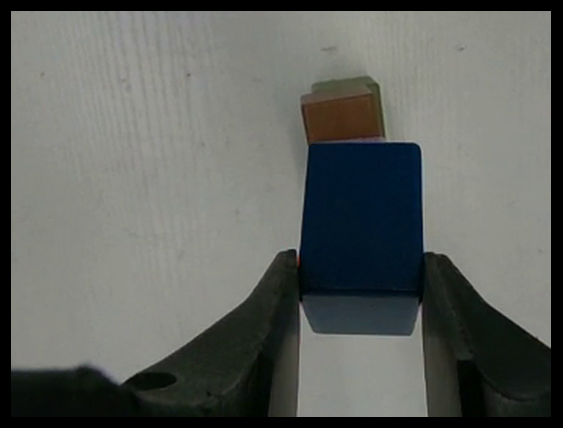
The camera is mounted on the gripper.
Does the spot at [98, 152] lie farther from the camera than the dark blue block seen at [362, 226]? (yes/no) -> Yes
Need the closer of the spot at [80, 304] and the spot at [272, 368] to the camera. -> The spot at [272, 368]
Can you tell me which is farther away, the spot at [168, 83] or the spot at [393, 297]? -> The spot at [168, 83]
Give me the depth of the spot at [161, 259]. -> 32.3 cm
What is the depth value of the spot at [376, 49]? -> 28.4 cm
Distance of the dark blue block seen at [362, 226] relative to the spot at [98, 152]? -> 20.3 cm
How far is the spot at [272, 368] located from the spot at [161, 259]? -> 24.6 cm
